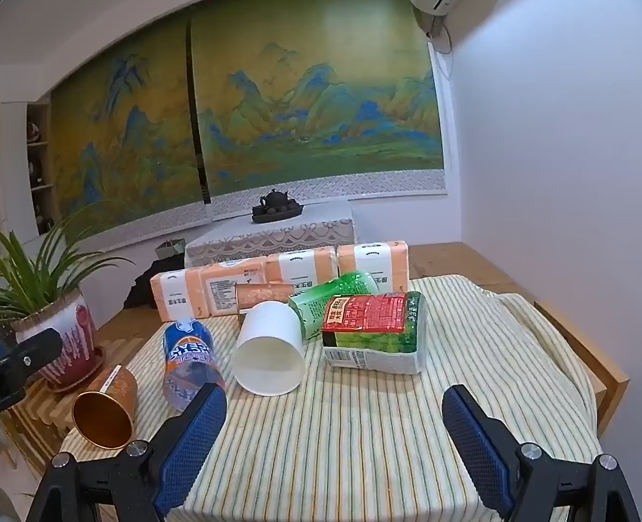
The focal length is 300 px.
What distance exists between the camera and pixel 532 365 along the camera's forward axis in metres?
0.260

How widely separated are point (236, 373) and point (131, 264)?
2.140 meters

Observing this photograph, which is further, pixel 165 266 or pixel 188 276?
pixel 165 266

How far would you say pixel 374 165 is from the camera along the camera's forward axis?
5.662 feet

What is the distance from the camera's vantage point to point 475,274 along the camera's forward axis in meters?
1.296

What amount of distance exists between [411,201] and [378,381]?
163.2cm

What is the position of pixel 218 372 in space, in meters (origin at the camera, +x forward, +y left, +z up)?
(0.277, 0.104, -0.109)

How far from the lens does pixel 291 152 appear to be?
1.728m

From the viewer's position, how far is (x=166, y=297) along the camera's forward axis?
0.494 metres

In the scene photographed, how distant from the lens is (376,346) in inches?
10.62

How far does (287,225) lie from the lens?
47.01 inches

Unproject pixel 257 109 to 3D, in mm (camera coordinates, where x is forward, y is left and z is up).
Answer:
(1651, 387, 930)

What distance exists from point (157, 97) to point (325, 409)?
215.2cm

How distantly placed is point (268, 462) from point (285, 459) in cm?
1.6

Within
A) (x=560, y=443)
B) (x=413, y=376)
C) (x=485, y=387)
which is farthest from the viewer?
(x=413, y=376)

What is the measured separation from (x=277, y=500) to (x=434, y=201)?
183.3 cm

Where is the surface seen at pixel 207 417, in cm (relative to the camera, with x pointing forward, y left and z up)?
(8.6, 3.9, -5.1)

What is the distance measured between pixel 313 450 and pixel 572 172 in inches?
42.20

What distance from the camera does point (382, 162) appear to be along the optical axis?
1.715 m

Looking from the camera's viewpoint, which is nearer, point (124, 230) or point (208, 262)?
point (208, 262)

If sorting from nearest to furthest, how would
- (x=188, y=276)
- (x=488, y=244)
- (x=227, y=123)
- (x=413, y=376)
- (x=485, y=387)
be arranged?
(x=485, y=387)
(x=413, y=376)
(x=188, y=276)
(x=488, y=244)
(x=227, y=123)

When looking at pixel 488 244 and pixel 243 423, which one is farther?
pixel 488 244

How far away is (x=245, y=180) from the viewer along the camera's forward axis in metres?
1.788
